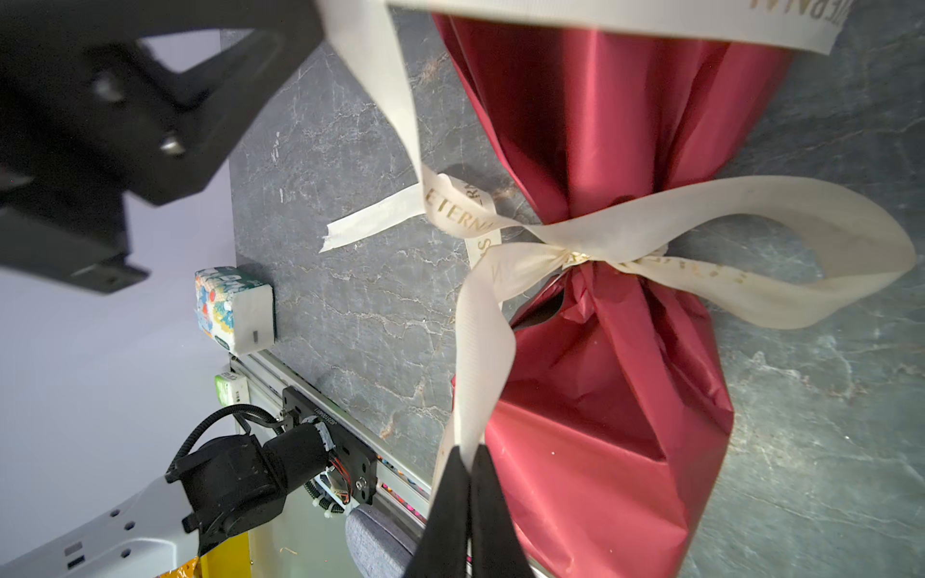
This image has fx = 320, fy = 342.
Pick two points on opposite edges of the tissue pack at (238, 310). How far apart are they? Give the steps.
Real size ~ 12.1 cm
Opposite edges: (195, 312), (274, 309)
Size in the image = sqrt((274 - 195)**2 + (312 - 309)**2) = 79 px
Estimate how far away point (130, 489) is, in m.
0.54
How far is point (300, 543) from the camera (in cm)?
51.9
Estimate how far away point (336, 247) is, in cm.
36.0
